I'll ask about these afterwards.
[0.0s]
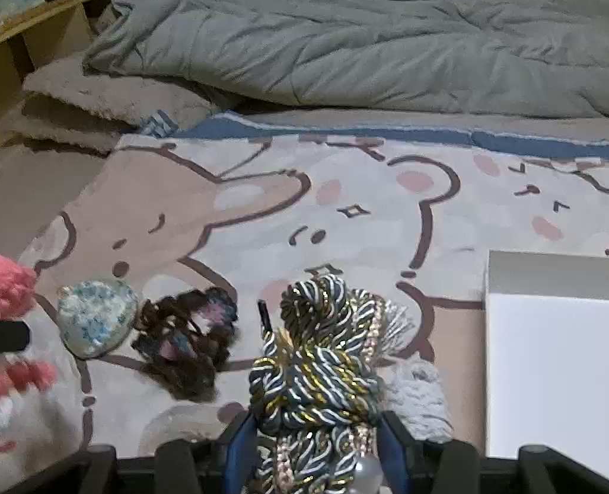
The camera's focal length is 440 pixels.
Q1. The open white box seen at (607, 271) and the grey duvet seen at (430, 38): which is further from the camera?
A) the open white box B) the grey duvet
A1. B) the grey duvet

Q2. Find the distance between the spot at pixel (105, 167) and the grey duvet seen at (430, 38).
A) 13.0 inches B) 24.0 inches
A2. B) 24.0 inches

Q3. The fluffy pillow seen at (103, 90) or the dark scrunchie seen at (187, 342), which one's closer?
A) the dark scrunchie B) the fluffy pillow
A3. A) the dark scrunchie

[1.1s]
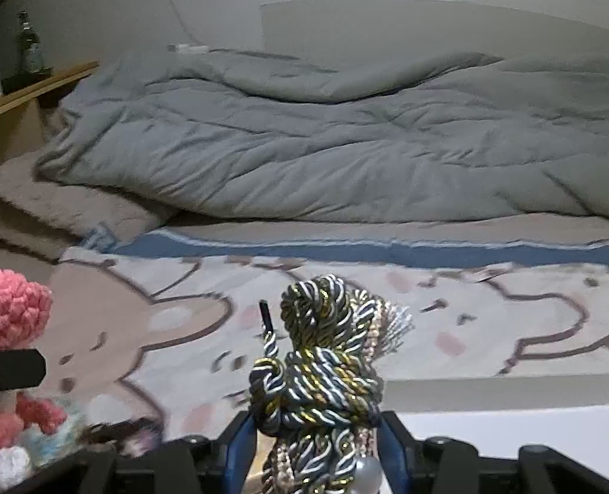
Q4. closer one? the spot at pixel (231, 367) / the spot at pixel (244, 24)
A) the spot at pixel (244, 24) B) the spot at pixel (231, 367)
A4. B) the spot at pixel (231, 367)

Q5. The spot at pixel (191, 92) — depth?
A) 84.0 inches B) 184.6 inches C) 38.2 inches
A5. C) 38.2 inches

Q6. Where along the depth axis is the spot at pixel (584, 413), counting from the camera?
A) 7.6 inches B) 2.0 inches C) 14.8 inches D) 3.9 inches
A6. C) 14.8 inches

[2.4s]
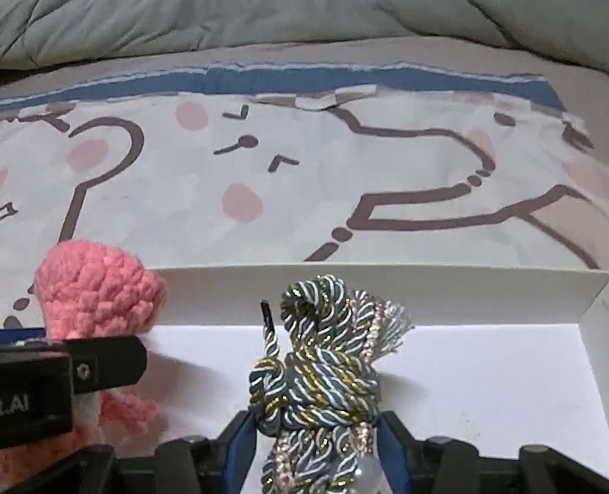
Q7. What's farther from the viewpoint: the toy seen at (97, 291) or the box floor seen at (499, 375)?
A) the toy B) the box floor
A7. B) the box floor

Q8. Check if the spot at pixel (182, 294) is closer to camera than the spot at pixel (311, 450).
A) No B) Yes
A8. A) No

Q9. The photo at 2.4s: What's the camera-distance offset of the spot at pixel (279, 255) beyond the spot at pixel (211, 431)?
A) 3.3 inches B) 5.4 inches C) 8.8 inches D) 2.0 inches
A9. A) 3.3 inches

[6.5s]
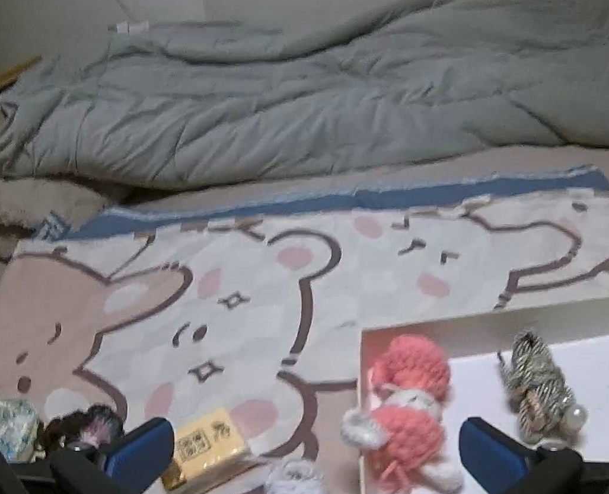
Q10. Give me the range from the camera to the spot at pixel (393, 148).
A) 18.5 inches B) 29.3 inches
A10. B) 29.3 inches

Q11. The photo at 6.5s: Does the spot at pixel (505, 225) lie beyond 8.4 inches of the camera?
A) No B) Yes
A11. B) Yes

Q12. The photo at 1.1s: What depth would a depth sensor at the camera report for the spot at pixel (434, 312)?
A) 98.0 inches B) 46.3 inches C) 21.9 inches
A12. C) 21.9 inches

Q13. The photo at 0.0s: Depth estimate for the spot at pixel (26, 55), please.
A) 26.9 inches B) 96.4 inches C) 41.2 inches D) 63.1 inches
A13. C) 41.2 inches

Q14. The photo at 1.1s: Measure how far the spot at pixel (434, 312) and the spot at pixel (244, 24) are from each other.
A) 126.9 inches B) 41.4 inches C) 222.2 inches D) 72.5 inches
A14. B) 41.4 inches

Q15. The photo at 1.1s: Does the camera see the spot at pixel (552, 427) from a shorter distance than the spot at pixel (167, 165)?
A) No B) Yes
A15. B) Yes

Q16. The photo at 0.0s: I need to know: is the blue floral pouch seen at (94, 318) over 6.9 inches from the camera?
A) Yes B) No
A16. A) Yes

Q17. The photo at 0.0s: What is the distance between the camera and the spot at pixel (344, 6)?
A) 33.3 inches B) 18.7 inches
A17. A) 33.3 inches

